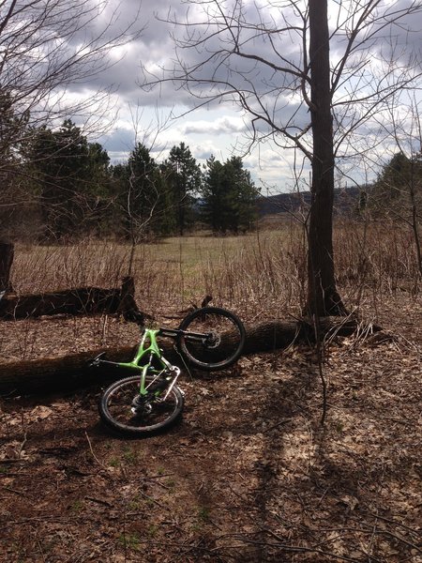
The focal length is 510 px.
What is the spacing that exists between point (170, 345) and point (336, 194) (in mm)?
3508

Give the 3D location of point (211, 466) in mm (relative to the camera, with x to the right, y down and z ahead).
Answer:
(3, 1256, 3453)

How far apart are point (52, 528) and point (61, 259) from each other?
20.3 ft

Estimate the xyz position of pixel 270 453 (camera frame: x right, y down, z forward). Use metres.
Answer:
(0.42, 1.22, 3.62)

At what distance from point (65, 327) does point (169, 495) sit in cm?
422

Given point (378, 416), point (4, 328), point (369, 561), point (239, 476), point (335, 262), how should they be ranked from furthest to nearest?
point (335, 262), point (4, 328), point (378, 416), point (239, 476), point (369, 561)

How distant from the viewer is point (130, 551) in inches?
103

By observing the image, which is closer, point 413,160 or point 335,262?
point 413,160

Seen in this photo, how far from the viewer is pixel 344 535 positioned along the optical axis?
108 inches

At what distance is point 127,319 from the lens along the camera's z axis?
7.17 meters

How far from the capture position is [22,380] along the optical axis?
4.38m

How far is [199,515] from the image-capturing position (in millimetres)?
2922

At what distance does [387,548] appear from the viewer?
2654mm

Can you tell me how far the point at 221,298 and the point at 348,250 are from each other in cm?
286

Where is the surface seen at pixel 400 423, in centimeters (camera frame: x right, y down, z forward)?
(148, 111, 397)

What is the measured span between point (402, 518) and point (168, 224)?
29.4 meters

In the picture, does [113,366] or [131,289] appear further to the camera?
[131,289]

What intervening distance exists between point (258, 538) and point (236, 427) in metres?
1.29

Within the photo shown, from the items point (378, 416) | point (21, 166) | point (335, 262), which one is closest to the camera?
point (378, 416)

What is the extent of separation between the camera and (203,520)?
2.88 meters

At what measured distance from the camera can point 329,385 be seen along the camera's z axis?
4730 mm

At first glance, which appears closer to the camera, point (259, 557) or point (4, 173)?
point (259, 557)

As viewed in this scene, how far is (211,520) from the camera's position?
2.88 metres
